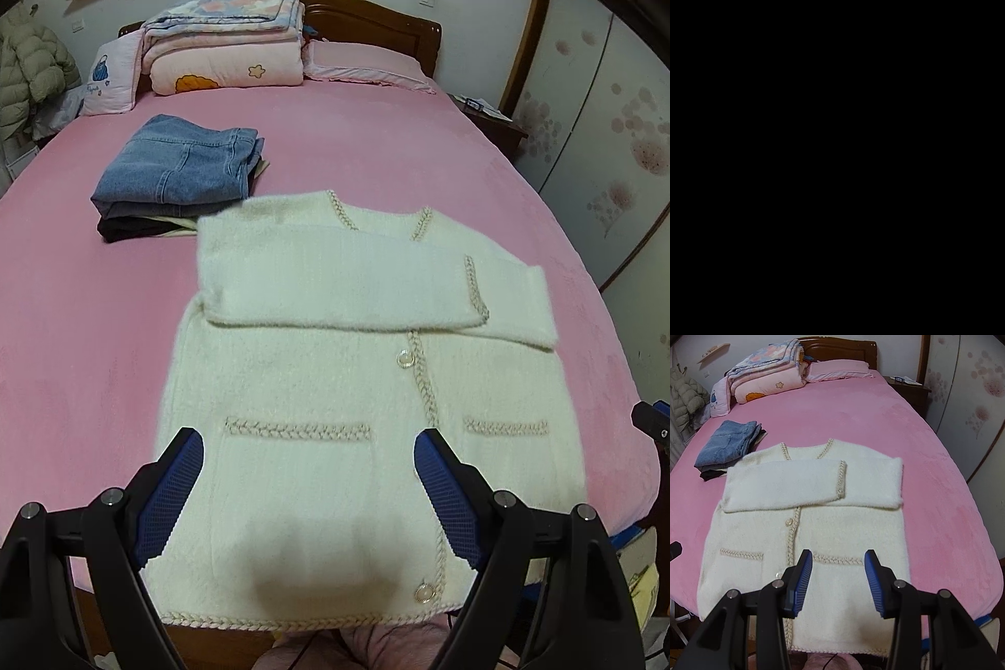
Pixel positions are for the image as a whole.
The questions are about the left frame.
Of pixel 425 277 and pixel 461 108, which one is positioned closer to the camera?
pixel 425 277

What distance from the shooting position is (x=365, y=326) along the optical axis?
391 millimetres

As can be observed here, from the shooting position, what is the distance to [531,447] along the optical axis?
1.085ft

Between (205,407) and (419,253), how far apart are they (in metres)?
0.386

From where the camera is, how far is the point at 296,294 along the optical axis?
0.400 meters

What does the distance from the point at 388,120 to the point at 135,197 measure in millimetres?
835

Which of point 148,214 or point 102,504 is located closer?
point 102,504

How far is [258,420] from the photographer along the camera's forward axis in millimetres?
310

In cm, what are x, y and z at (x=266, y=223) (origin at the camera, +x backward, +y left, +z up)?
(-47.4, 10.6, 18.0)

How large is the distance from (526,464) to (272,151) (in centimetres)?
76.7

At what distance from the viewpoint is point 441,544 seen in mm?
257

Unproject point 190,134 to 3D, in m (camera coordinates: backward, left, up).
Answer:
(-0.501, 0.282, 0.419)

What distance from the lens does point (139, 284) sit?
39.9 cm

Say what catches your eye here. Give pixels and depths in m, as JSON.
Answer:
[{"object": "pink bed", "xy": [49, 329], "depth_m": 0.335}, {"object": "fluffy cream knitted cardigan", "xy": [358, 371], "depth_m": 0.360}]

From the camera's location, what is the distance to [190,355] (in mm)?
334

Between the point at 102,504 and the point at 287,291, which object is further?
the point at 287,291

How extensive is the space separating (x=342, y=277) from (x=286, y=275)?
0.076 meters

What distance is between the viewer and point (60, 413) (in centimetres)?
27.5
